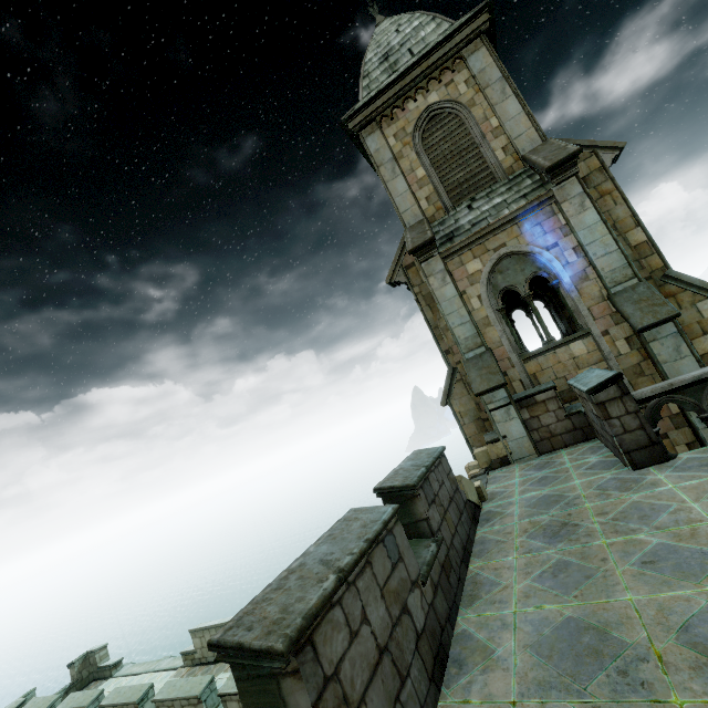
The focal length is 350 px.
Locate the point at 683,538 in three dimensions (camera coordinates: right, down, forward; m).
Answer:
(3.92, 2.20, 4.22)

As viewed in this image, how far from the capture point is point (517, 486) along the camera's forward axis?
26.8ft

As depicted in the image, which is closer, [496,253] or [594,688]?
[594,688]

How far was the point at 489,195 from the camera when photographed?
1129 cm

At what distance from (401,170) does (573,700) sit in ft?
44.7

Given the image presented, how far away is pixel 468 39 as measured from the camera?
11.6 meters

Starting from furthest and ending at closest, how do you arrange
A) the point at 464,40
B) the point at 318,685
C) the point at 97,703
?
the point at 97,703 > the point at 464,40 > the point at 318,685

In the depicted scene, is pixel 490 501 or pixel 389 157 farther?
pixel 389 157

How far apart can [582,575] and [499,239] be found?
8982 mm

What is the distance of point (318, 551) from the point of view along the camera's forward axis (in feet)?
11.6

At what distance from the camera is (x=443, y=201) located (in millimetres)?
12070

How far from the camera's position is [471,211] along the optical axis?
11.3m

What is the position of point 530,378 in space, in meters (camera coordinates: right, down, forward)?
(5.12, 0.72, 10.28)

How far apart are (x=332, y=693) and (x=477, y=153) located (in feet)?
44.9

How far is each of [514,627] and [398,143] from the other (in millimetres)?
13882

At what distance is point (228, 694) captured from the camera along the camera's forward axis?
32.1ft

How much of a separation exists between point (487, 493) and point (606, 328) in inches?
220

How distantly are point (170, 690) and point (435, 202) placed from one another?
1796 centimetres

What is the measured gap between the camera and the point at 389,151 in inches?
510

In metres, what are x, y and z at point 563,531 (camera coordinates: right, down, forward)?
(3.23, 2.74, 5.45)

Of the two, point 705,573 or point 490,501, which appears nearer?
point 705,573

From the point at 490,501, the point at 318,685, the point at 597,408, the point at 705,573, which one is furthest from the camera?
the point at 490,501

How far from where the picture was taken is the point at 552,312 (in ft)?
50.8
